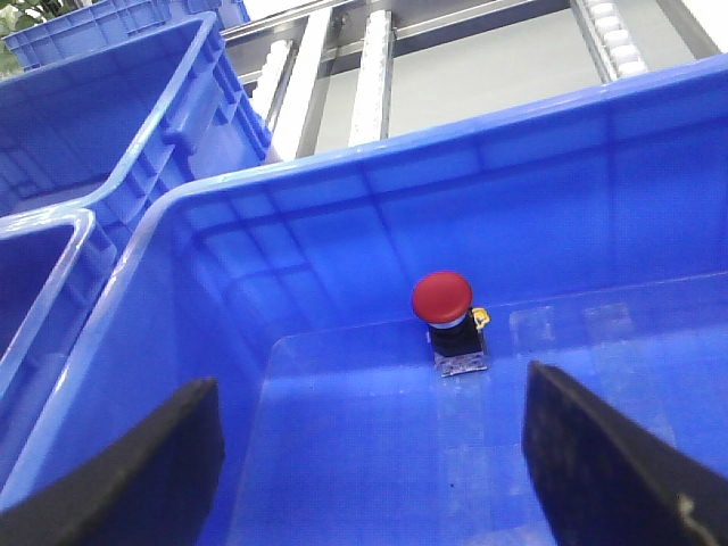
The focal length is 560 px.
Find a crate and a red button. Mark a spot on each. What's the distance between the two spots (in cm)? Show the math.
Crate: at (577, 205), depth ≈ 34.9 cm
Red button: at (444, 295), depth ≈ 34.9 cm
Difference in the image plane ≈ 9.9 cm
Depth difference = 34.9 − 34.9 = 0.0 cm
Distance = √(difference in the image plane² + depth difference²) = √(9.9² + 0.0²) = 9.9 cm
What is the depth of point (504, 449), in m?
0.351
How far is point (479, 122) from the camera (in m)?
0.317
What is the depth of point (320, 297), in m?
0.430
